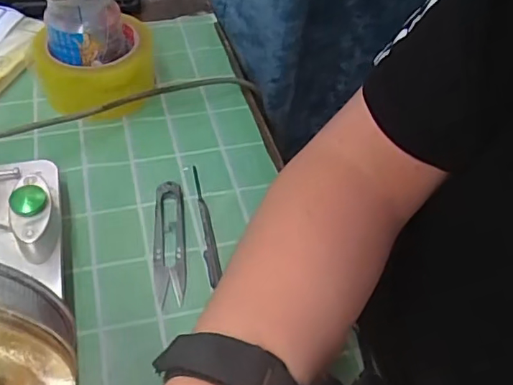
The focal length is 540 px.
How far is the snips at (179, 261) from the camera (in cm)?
38.2
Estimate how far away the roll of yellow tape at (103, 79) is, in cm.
48.0
